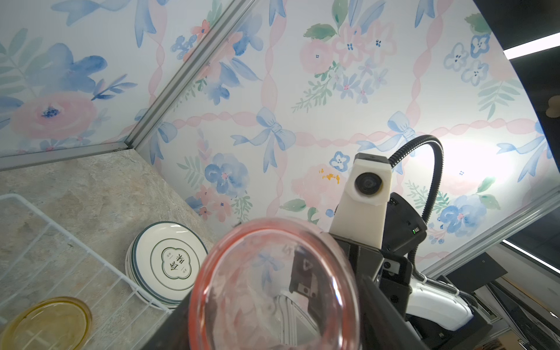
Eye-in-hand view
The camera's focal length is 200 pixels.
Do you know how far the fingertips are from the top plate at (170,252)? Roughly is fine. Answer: 44 cm
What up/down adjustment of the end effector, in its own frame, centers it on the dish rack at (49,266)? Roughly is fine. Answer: down 16 cm
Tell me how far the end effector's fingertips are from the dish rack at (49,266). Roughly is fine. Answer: 41 cm
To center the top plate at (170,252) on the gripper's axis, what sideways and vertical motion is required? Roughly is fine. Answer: left 24 cm and down 25 cm
